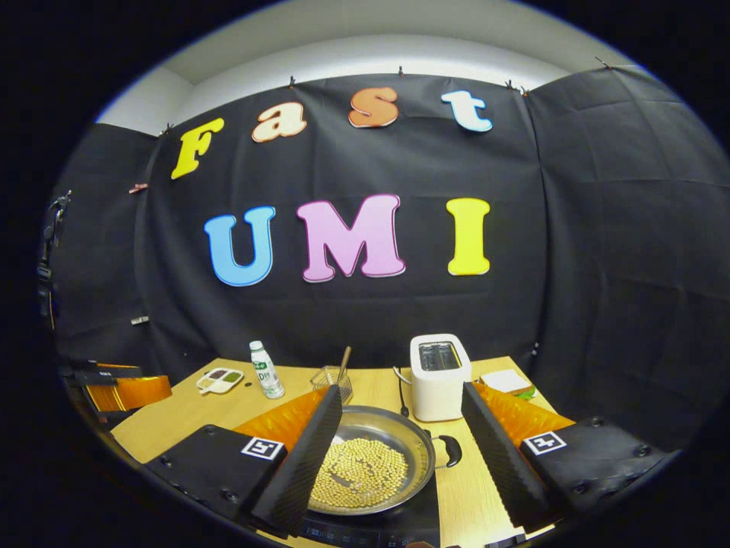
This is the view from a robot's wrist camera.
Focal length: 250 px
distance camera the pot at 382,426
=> About 0.374 metres.
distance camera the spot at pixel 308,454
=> About 0.071 metres.
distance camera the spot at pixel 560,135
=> About 0.670 metres.
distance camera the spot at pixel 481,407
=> About 0.094 metres.
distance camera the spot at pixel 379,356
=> About 0.929 metres.
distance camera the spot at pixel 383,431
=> About 0.370 metres.
